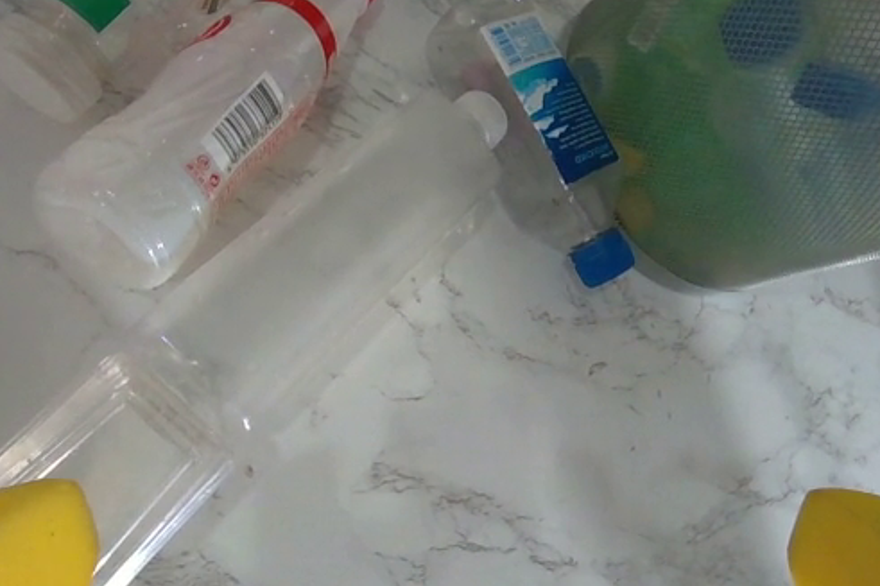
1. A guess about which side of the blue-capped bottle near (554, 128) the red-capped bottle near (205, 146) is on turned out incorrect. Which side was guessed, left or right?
Right
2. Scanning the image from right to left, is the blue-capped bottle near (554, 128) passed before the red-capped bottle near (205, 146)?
Yes
